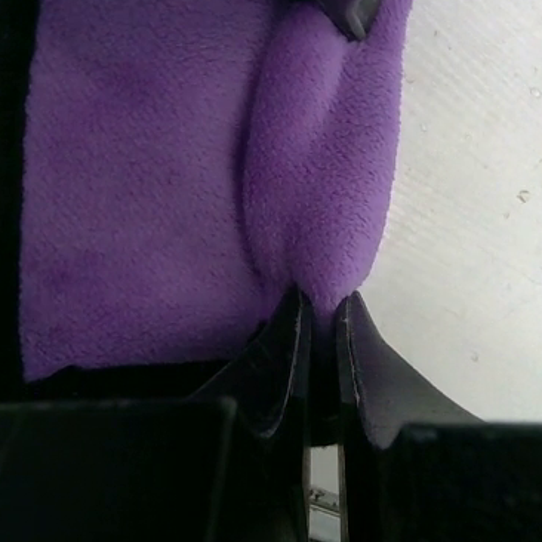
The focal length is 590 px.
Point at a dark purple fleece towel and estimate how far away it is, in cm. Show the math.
Position in the image: (211, 134)
Edges: (26, 124), (396, 139)
Span in the image = √((396 - 26)² + (139 - 124)²) = 370 px
Actual span ≈ 8.5 cm
Distance from the camera = focal length × actual span / span in the image = 590 × 8.5 / 370 = 13.6 cm
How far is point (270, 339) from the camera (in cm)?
10.7
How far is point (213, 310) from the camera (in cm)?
14.1
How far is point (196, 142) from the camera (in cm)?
13.7
